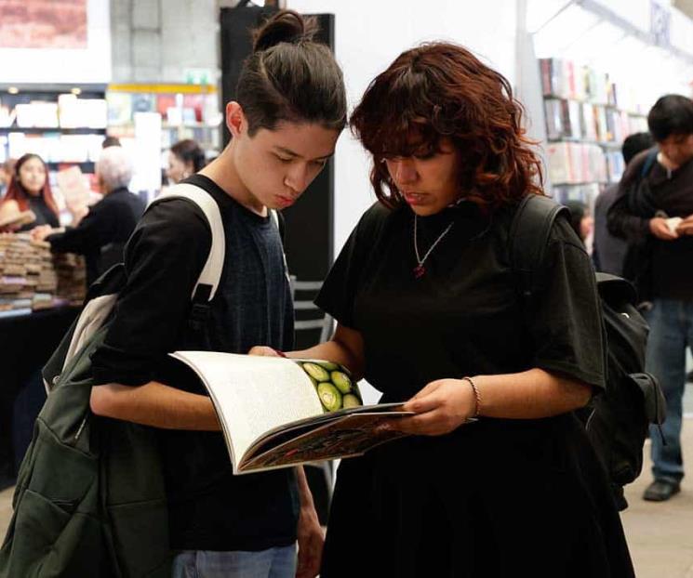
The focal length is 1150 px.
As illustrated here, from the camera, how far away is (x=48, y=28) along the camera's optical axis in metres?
9.76

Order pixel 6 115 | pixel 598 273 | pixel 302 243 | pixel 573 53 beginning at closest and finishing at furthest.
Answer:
pixel 598 273, pixel 302 243, pixel 573 53, pixel 6 115

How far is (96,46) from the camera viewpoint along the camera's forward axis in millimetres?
10258

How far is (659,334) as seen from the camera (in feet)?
16.7

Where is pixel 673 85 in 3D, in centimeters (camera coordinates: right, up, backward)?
(298, 185, -1043)

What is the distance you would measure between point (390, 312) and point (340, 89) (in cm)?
33

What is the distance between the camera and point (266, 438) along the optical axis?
1.35 m

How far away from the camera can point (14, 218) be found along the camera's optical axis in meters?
6.11

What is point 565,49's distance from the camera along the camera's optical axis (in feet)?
25.3

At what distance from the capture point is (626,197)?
513cm

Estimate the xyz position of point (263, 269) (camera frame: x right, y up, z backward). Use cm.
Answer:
(-12, 3, -169)

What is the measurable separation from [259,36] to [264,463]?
0.68 meters

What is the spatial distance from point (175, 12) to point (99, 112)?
1.86 metres

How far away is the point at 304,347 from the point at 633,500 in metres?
1.92

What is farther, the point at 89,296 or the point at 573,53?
the point at 573,53

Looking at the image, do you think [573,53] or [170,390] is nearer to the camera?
[170,390]

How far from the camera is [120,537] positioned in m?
1.59

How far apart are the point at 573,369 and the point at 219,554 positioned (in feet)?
1.85

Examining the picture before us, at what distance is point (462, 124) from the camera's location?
62.2 inches

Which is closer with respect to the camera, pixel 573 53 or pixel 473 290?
pixel 473 290

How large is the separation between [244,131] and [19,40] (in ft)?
29.1

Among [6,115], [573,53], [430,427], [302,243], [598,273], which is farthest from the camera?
[6,115]

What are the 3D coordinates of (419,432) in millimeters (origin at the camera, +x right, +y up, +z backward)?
(97, -189, -1507)
